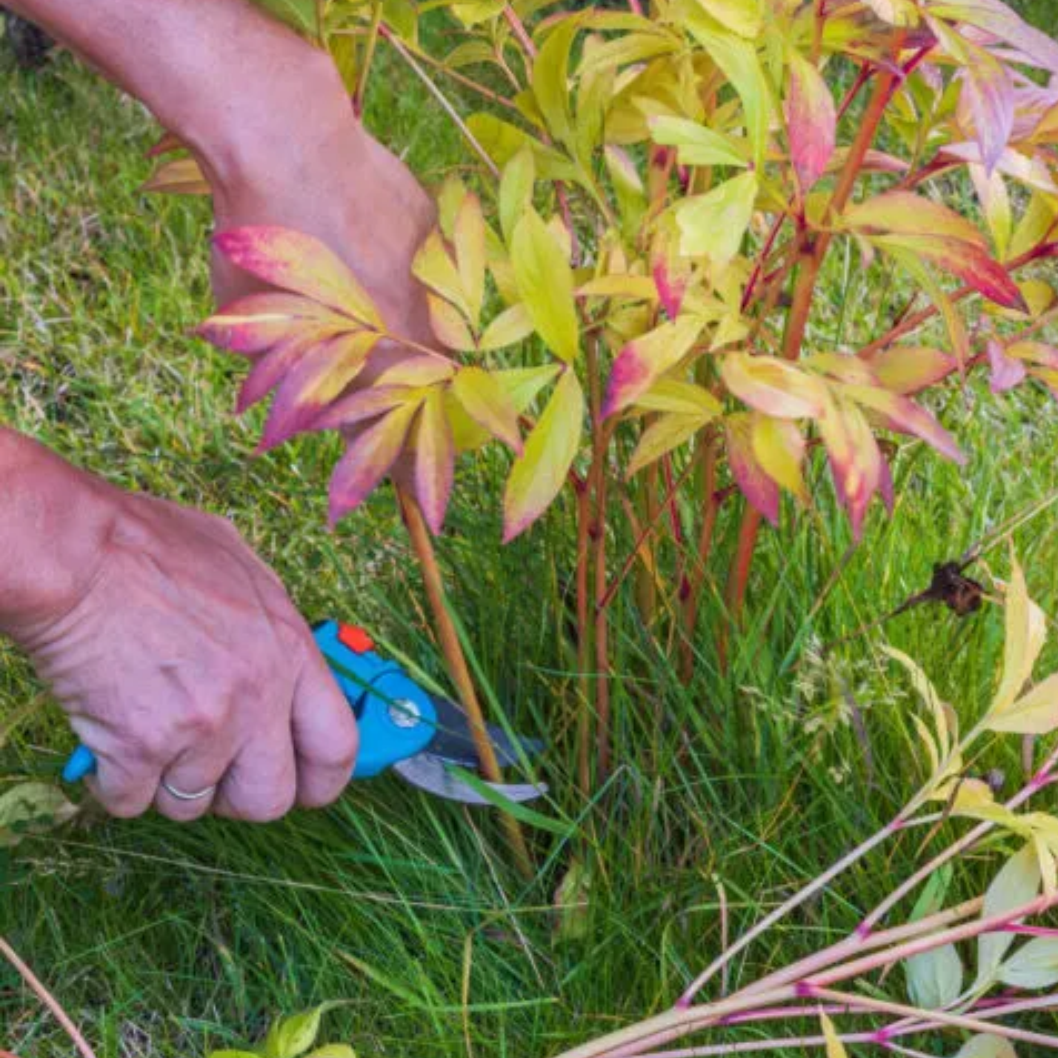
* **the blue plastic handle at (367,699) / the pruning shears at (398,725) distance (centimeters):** 2
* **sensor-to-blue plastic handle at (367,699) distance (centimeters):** 152
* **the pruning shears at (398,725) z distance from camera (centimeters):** 152
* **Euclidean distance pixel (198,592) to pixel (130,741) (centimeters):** 7
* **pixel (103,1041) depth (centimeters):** 154
